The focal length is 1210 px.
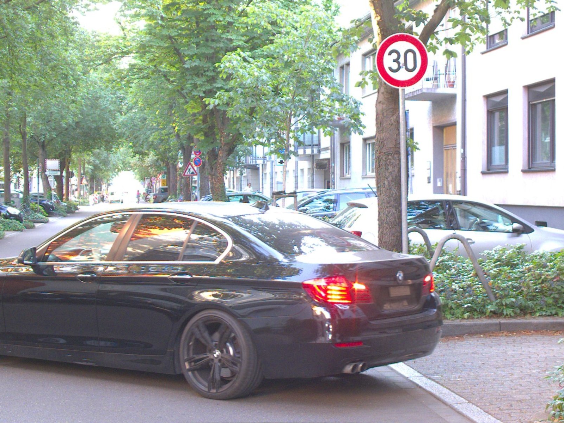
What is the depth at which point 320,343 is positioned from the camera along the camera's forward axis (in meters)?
8.31

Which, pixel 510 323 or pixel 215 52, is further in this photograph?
pixel 215 52

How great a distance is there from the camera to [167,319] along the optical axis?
29.6 ft

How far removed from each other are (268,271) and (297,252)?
0.70m

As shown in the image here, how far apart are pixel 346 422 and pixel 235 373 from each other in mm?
1073

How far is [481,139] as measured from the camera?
31546mm

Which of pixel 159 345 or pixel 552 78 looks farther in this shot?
pixel 552 78

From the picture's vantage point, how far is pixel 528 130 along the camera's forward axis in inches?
1093

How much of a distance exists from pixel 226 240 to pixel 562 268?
5.79m

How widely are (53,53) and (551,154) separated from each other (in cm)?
1962

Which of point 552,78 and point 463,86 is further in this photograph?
point 463,86

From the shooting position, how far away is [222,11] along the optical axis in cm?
3585

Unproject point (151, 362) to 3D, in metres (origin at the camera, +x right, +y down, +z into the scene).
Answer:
(-1.00, 1.14, 9.20)

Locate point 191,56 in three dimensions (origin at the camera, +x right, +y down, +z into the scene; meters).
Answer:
(-2.93, -5.01, 39.17)

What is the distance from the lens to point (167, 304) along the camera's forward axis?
910 cm

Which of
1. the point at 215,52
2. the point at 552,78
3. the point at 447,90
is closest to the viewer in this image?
the point at 552,78

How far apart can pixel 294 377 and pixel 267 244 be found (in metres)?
1.05

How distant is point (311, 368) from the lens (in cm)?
842

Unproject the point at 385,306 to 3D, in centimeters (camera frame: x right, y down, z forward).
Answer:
(75, 69, 875)

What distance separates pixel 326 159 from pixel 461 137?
73.0 feet

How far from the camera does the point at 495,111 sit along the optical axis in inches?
1203

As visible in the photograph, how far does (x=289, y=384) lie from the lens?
31.4ft

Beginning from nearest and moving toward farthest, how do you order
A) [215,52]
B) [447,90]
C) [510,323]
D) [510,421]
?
[510,421], [510,323], [447,90], [215,52]
